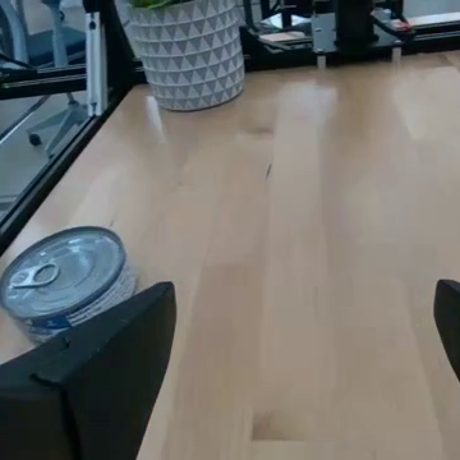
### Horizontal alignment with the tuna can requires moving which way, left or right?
left

